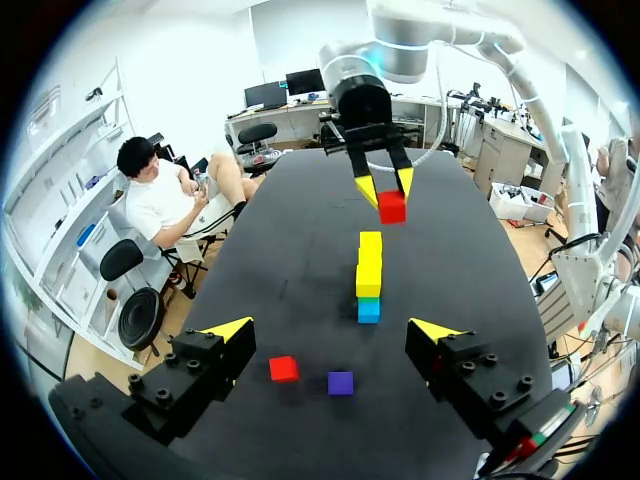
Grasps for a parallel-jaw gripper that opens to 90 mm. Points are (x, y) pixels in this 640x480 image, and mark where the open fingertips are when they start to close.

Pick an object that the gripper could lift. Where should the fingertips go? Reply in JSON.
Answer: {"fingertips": [[351, 269], [386, 271]]}

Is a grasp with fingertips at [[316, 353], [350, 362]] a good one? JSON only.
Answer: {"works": false, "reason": "misses"}

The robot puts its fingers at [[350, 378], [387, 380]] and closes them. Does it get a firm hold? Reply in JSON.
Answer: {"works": false, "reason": "finger_hits_object"}

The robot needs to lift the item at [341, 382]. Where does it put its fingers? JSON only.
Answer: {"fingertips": [[322, 385], [360, 384]]}

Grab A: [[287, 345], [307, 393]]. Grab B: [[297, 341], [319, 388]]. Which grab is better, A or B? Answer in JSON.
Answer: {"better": "A", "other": "slips"}

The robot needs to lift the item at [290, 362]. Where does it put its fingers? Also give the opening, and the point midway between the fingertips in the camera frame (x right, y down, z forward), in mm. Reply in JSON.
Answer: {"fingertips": [[268, 373], [305, 368]], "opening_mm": 53, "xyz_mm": [-59, 175, 249]}

